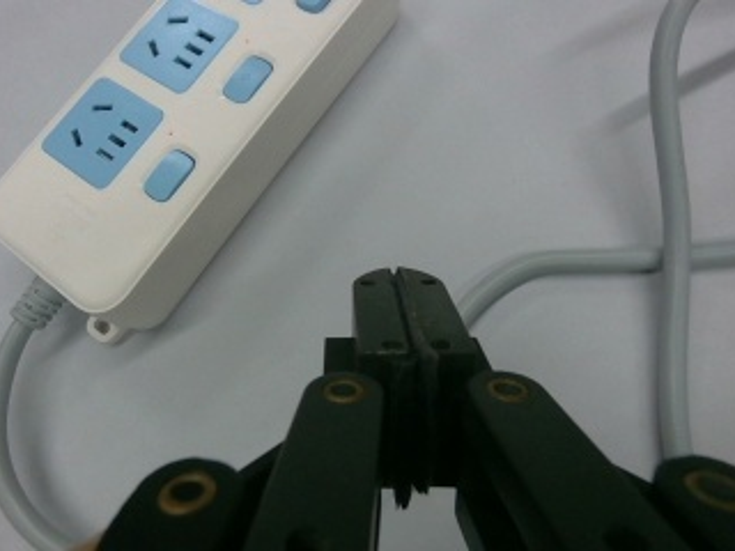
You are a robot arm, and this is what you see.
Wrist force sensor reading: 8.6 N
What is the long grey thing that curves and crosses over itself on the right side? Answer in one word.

Cable

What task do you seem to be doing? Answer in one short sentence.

I seem to be handling or reaching for a power strip and its cord.

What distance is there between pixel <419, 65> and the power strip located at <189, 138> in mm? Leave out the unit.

93

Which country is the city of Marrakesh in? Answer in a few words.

Morocco

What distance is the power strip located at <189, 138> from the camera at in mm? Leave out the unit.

161

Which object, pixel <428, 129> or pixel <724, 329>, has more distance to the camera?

pixel <428, 129>

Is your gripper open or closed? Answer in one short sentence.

My gripper is closed.

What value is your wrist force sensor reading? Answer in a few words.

8.6 N

